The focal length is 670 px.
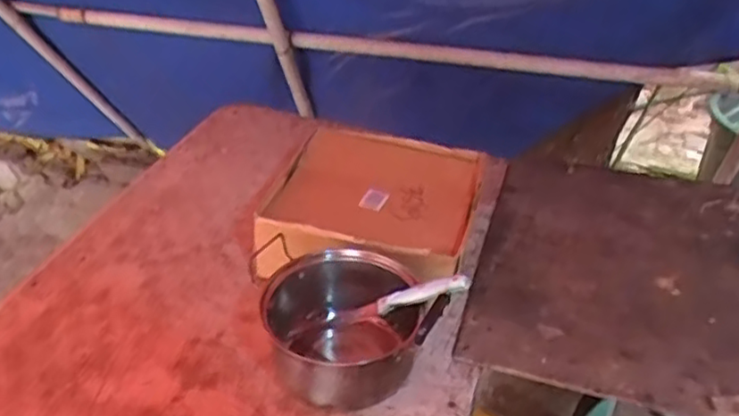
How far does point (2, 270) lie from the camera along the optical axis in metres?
2.071

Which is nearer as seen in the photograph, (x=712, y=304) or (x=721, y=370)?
(x=721, y=370)

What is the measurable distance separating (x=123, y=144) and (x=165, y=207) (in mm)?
1334

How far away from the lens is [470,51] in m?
1.431

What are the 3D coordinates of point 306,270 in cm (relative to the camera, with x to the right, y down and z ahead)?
(-7.2, 7.1, 76.2)

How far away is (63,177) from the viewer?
2382 millimetres

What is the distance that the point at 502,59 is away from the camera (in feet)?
4.611

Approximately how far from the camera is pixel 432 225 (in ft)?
2.905

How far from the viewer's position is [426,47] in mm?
1468

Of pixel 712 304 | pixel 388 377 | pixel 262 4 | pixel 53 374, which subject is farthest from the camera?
pixel 262 4

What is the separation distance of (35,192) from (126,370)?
1.853m

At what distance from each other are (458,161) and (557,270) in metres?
0.202

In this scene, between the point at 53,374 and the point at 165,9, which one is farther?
the point at 165,9

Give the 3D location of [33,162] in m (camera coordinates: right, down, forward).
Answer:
(-1.192, -0.160, 2.365)

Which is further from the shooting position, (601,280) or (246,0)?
(246,0)

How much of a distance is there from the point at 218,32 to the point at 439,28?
1.673 feet

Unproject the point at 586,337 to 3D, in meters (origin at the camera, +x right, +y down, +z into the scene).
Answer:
(0.254, 0.152, 0.780)

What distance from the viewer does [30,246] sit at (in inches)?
85.07

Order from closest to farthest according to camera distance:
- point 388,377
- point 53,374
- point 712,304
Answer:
point 388,377
point 53,374
point 712,304

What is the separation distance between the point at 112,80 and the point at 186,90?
0.218 meters

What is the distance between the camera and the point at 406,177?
0.919m

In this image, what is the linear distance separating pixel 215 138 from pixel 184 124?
919 millimetres

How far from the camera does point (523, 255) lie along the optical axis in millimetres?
932
